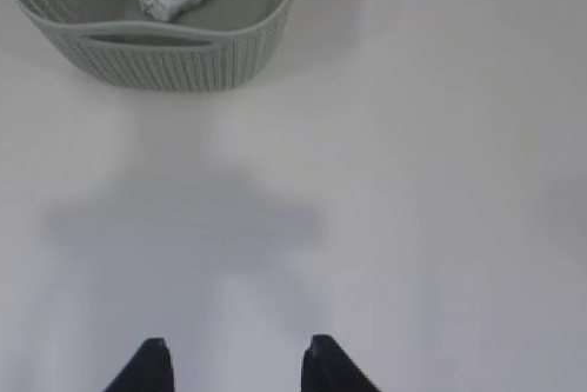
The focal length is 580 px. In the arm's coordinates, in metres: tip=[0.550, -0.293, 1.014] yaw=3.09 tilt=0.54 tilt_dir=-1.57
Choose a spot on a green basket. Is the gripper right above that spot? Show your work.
Green basket: at (157, 55)
Where the gripper would land: (238, 319)
Error right in the image ≈ -0.042 m
Error up in the image ≈ 0.140 m
Image right, in the arm's axes = (cos(yaw), sin(yaw)) = (cos(3.09), sin(3.09)) = (-0.999, 0.052)
Image up, in the arm's axes = (-sin(yaw), cos(yaw)) = (-0.052, -0.999)
Move = error right × image right + error up × image up = -0.042 × (-0.999, 0.052) + 0.140 × (-0.052, -0.999) = (0.035, -0.142) m
Target = tip + move = (0.550, -0.293) + (0.035, -0.142) = (0.585, -0.435) m
Distance to move = √(0.035² + (-0.142)²) = 0.146 m
Lined up (within 0.02 m)? 0.146 ≥ 0.02, so no
